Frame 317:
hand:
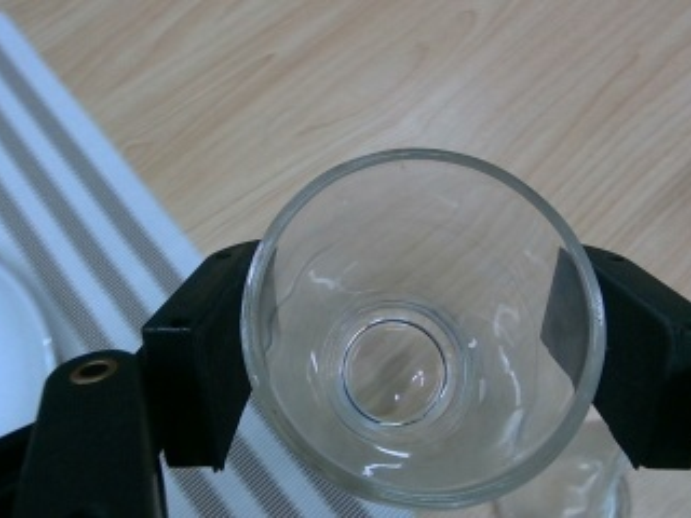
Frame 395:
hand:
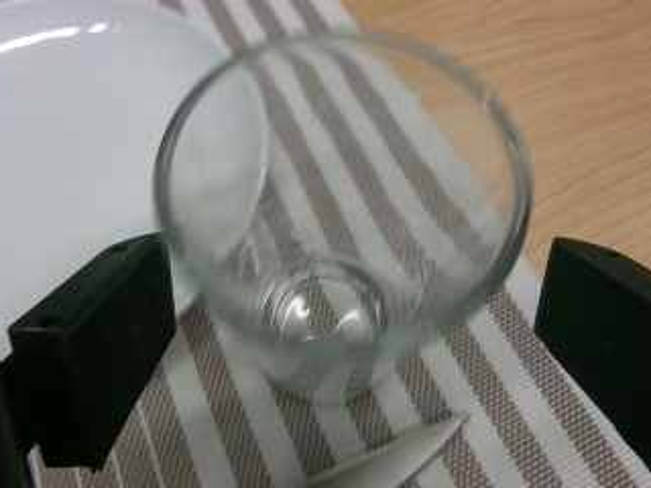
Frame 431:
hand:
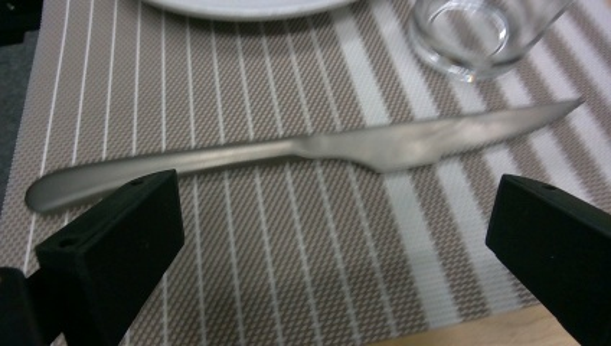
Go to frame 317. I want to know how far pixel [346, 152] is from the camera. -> 26.5 centimetres
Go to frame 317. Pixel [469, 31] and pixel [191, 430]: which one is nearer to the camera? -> pixel [191, 430]
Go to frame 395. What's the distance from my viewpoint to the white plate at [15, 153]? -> 19.9 centimetres
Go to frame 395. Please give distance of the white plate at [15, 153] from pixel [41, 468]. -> 13.8 centimetres
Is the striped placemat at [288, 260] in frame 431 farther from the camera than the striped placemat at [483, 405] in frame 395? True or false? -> false
